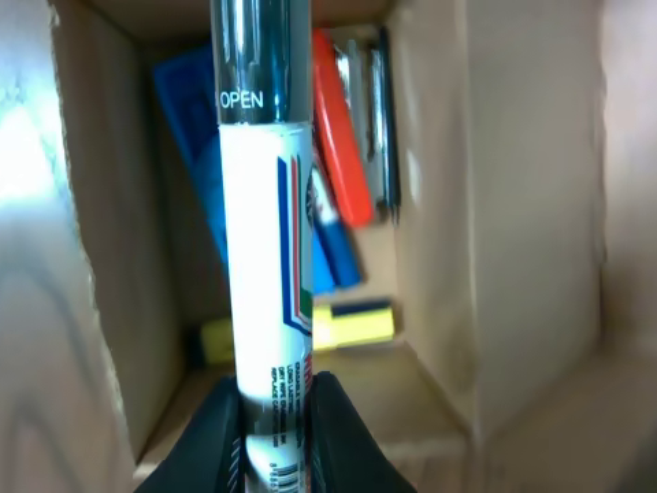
**Does pixel column 279, row 274 lie farther from the camera than pixel column 58, row 138? Write 1 for yes and 0 for no.**
0

**Determine whether pixel column 409, row 45 is positioned farther from the camera than pixel column 203, row 337. Write 1 for yes and 0 for no.**
0

**Given pixel column 364, row 128 and pixel column 605, row 436, return the one farther from the camera.**
My answer is pixel column 364, row 128.

**Is pixel column 616, row 122 nearer than 10 cm to the camera or not? Write 1 for yes and 0 for no.**
0

